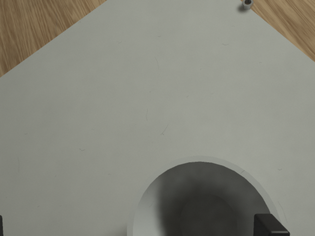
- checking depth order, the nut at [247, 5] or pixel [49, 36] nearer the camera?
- The nut at [247, 5] is nearer the lens.
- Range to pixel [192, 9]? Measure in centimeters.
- Around 27.4 cm.
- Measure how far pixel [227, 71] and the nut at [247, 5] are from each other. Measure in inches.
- Somewhere around 2.8 in.
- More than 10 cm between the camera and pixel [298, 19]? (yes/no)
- yes
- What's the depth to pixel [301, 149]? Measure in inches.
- Approximately 8.2 in.
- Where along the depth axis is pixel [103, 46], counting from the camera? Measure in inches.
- About 11.2 in.
